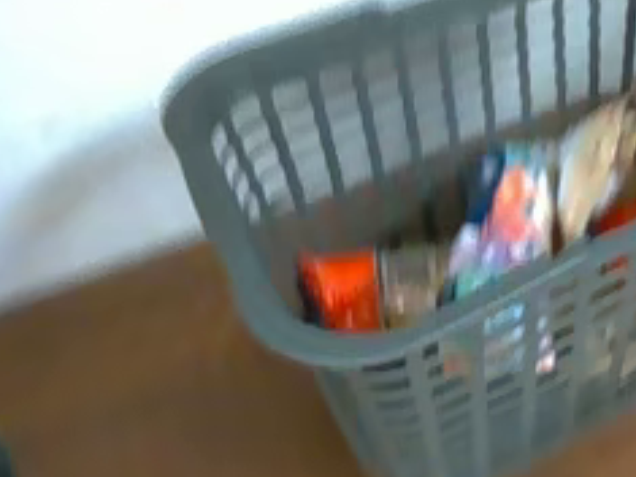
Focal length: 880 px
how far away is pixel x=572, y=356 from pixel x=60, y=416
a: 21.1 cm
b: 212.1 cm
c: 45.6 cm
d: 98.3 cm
c
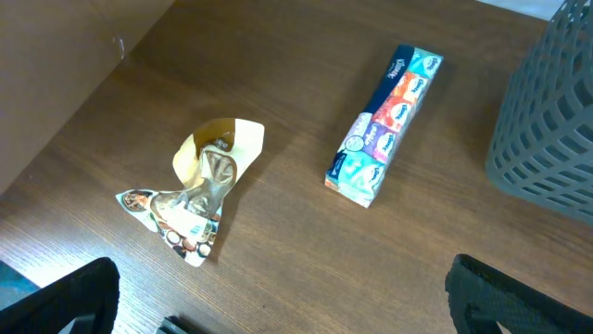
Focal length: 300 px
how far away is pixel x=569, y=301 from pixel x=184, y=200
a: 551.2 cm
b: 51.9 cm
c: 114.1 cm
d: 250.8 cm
b
